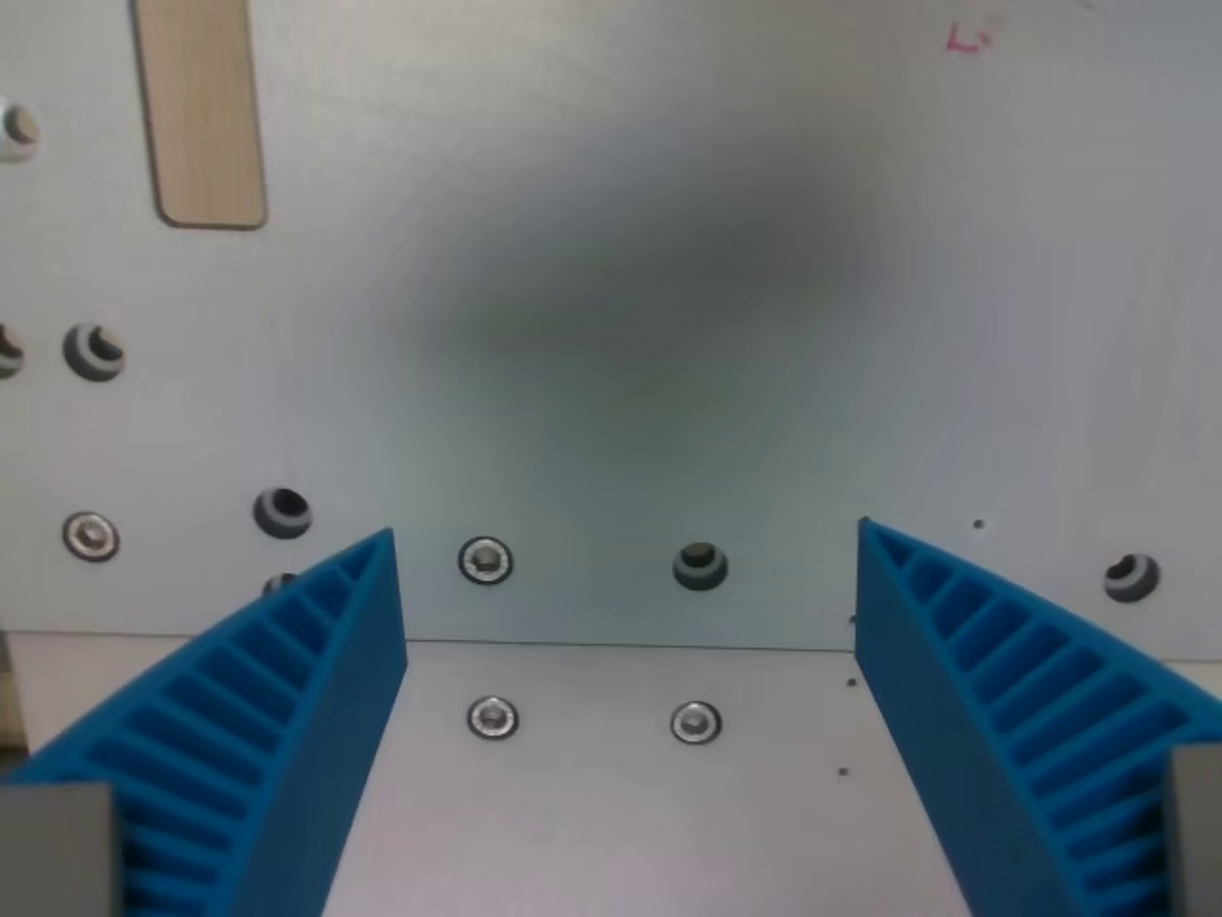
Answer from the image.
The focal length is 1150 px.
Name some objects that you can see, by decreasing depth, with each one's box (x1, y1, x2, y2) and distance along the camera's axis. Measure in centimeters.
metal screw: [670, 701, 722, 745]; 39.9 cm
metal screw: [468, 695, 519, 741]; 39.9 cm
metal screw: [458, 537, 514, 585]; 37.6 cm
metal screw: [63, 512, 120, 562]; 37.4 cm

